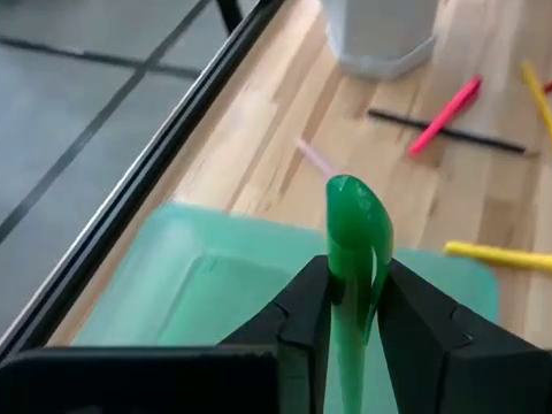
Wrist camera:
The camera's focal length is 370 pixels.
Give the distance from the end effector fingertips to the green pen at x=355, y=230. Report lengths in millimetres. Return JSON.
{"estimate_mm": 26}

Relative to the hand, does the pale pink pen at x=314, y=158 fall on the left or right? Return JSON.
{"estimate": "left"}

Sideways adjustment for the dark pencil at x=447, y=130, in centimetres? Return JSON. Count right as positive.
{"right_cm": 11.2}

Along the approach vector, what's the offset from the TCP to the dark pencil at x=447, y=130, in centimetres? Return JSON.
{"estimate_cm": 28.3}

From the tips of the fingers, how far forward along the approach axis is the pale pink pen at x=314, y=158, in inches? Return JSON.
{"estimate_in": 10.9}

